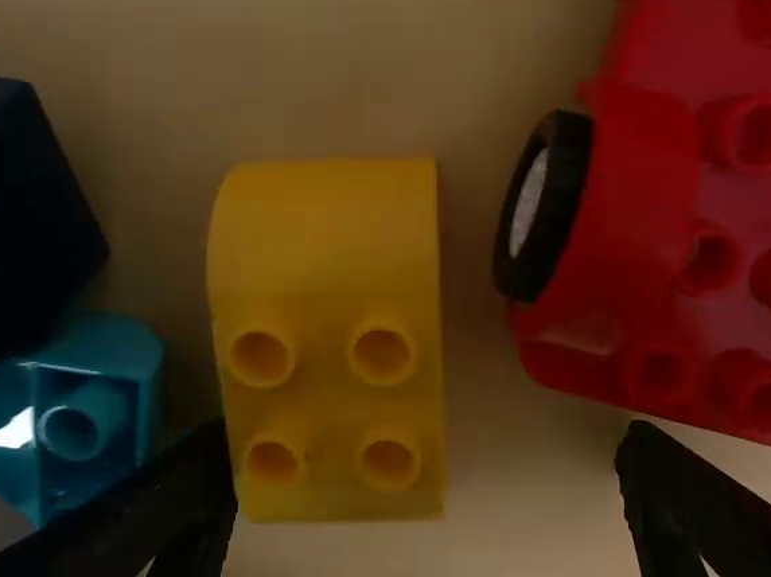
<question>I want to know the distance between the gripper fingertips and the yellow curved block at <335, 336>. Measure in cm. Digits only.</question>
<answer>3.6</answer>
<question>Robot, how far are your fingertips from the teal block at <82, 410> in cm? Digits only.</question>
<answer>5.5</answer>
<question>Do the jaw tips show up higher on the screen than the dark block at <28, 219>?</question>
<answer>no</answer>
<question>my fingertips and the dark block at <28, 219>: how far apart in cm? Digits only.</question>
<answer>7.2</answer>
